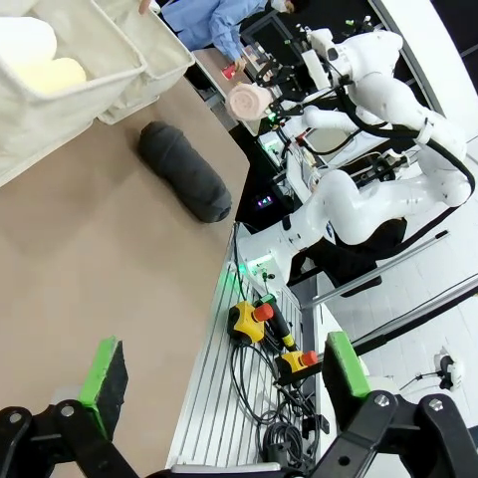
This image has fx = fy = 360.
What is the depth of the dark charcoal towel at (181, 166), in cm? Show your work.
Physical span ≈ 21.0 cm
Edge pixels: (145, 128), (226, 215)
Span in pixels = √((226 - 145)² + (215 - 128)²) = 119 px
Distance from the camera = focal length · physical span / span in pixels = 360 · 21.0 / 119 = 63.5 cm
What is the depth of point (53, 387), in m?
0.286
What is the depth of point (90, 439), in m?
0.084
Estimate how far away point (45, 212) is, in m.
0.375
